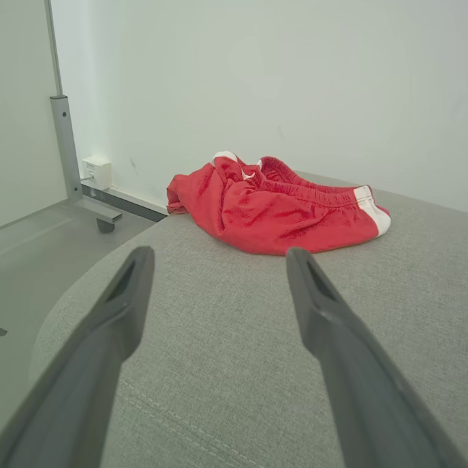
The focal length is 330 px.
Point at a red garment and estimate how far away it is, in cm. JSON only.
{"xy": [260, 208], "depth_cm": 35.9}
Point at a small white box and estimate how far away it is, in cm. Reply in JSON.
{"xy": [97, 166], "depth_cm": 100.1}
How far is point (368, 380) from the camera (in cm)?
6.4
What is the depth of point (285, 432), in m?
0.212
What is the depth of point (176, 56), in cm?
78.9
